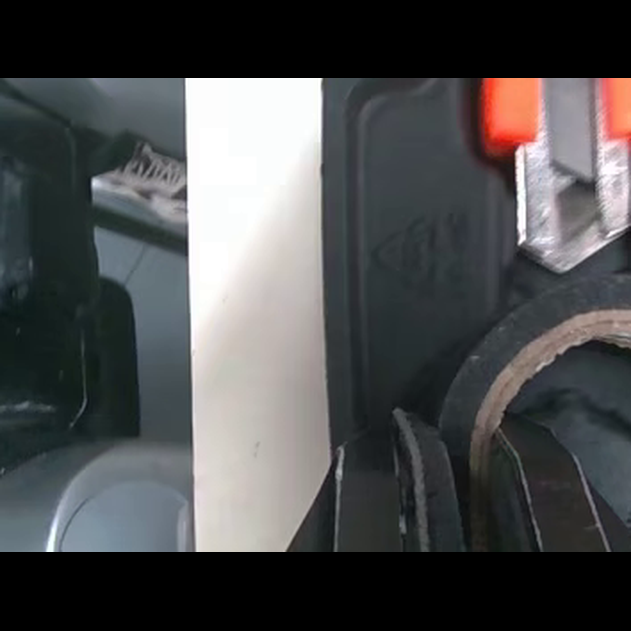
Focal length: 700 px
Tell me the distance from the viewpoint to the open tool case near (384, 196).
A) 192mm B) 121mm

B

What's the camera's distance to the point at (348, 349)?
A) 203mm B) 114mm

B

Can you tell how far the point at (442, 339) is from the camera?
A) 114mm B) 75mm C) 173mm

A

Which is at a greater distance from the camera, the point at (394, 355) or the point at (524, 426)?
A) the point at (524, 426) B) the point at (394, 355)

B

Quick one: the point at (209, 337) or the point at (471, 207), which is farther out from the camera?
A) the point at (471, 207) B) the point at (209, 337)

B

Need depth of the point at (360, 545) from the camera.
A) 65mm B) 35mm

A

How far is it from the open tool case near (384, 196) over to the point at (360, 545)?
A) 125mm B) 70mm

B

